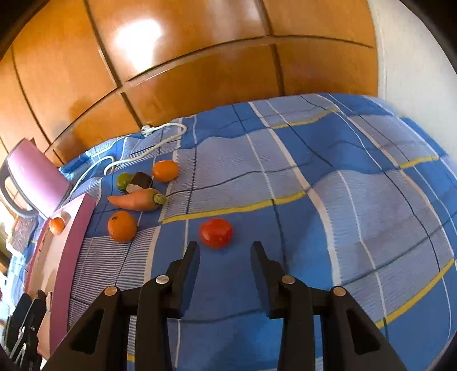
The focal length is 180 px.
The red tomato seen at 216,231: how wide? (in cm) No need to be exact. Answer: 3
